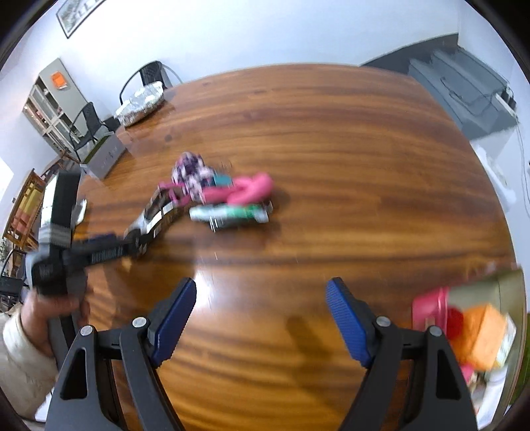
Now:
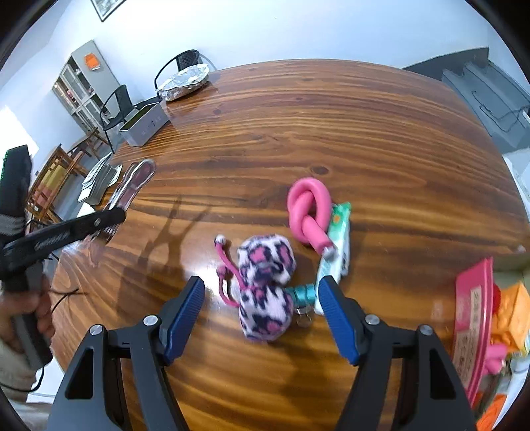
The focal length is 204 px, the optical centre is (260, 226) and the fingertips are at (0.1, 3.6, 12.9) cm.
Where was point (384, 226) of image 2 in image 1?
[330, 258]
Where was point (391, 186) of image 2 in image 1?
[341, 212]
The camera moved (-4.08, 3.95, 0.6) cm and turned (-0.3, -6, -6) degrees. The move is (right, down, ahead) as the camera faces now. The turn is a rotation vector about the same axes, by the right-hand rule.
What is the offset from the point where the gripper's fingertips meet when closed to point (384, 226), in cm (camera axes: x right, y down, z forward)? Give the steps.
In image 1: (330, 258)
Lens distortion: significant, but it mostly cancels in the depth
With the camera's turn undone = (330, 258) rotated by (0.3, 6, 6) degrees = (351, 267)
Parallax in y = 267 - 226 = 41 px
Pixels from centre = 267 - 226 = 41 px
Depth = (focal length * move down - pixels from centre * move ahead) / parallax = (204 * 3.95 - 41 * 0.6) / 41 = (805.8 - 24.6) / 41 = 781.2 / 41 = 19.1 cm
Right of the camera: about 13.3 cm
Down from the camera: about 0.1 cm
From the fingertips = (right, down, depth) - fingertips = (13.3, 0.1, 19.1) - (0.1, 3.6, 12.9) = (13.2, -3.5, 6.2) cm
Between the fingers? no
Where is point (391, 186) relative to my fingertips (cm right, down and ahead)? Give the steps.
In image 1: (341, 212)
Lens distortion: too large to triangulate
Depth: about 20.4 cm
Right of the camera: about 15.7 cm
Down from the camera: about -4.7 cm
From the fingertips = (right, down, depth) - fingertips = (15.7, -4.7, 20.4) - (0.1, 3.6, 12.9) = (15.6, -8.3, 7.5) cm
Between the fingers? no
